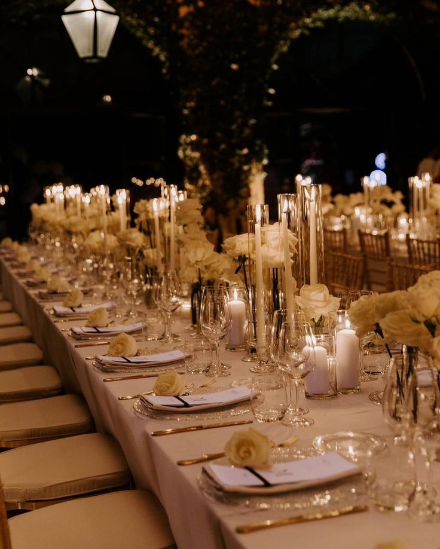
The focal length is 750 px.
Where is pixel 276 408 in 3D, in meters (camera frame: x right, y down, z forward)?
(0.14, 0.34, 1.92)

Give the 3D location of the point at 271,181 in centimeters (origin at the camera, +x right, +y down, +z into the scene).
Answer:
(77, -140, 1128)

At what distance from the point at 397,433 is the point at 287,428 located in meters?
0.35

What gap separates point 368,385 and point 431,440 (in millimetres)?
880

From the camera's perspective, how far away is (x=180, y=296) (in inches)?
112

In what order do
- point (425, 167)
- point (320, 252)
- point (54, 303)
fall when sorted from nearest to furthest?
point (320, 252) < point (54, 303) < point (425, 167)

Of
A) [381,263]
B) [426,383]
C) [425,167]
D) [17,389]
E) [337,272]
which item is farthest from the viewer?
[425,167]

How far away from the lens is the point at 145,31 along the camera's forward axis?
10.1 m

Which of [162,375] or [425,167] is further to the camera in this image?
[425,167]

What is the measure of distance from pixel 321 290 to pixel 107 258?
7.04 feet

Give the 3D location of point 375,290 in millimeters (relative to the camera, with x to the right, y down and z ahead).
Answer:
(1275, 128, 6145)

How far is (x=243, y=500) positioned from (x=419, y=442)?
1.11ft

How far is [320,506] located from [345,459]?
159mm

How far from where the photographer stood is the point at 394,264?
3.81 m

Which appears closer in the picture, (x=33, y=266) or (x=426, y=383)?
(x=426, y=383)

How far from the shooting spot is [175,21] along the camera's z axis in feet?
32.7

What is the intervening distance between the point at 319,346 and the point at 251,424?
0.31 metres

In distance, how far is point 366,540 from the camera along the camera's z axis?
1.23m

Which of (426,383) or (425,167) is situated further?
(425,167)

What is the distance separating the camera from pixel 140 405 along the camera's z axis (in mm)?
2033

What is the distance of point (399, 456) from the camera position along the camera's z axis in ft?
5.03

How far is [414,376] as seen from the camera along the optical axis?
132 cm

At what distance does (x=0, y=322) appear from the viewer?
5.23 m
